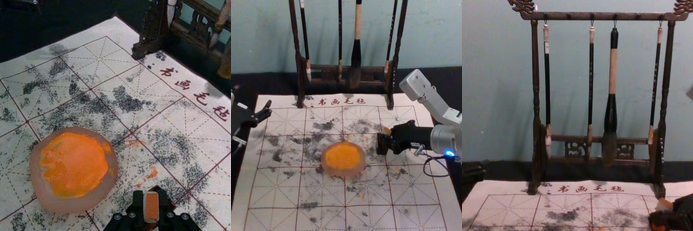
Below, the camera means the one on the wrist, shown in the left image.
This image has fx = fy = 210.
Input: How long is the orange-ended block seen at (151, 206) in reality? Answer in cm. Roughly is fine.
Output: I'd guess 2 cm.
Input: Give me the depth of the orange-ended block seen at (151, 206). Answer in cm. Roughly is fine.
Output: About 13 cm.
